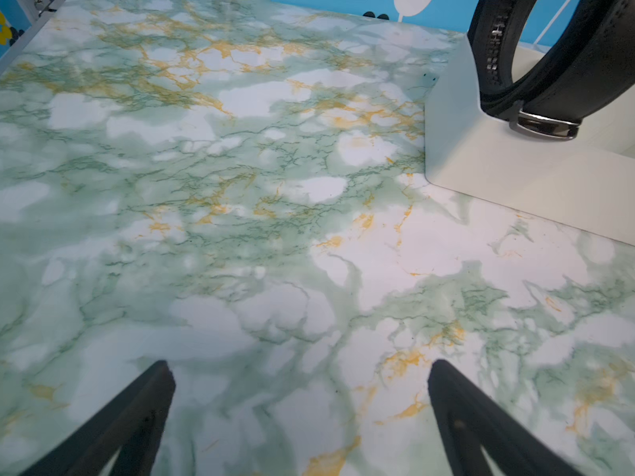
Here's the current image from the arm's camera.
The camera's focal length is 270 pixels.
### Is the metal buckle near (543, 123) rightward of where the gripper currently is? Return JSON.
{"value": true}

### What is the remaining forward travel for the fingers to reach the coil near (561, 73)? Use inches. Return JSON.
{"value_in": 4.2}

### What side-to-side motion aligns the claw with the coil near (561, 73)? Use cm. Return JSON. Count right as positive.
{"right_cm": 15.0}

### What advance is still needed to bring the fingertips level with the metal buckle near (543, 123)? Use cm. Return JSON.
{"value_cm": 11.8}

